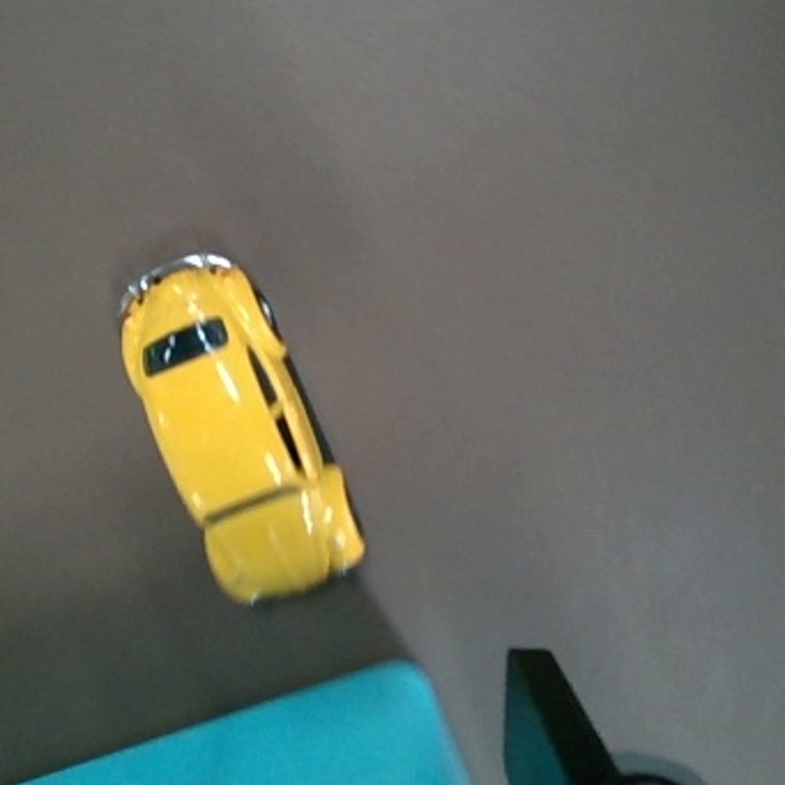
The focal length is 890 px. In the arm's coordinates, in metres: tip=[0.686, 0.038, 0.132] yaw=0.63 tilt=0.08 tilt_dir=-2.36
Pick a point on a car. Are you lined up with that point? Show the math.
Car: pixel (240, 459)
Where the gripper would land: (297, 509)
Error right in the image: about -0.016 m
Error up in the image: about 0.015 m
Image right, in the arm's axes = (cos(yaw), sin(yaw)) = (cos(0.63), sin(0.63)) = (0.808, 0.589)
Image up, in the arm's axes = (-sin(yaw), cos(yaw)) = (-0.589, 0.808)
Move = error right * image right + error up * image up = -0.016 * (0.808, 0.589) + 0.015 * (-0.589, 0.808) = (-0.022, 0.003) m
New position = tip + move = (0.686, 0.038) + (-0.022, 0.003) = (0.664, 0.041) m
Length of the move = sqrt((-0.022)^2 + 0.003^2) = 0.022 m
Lined up (within 0.02 m)? 0.022 >= 0.02, so no
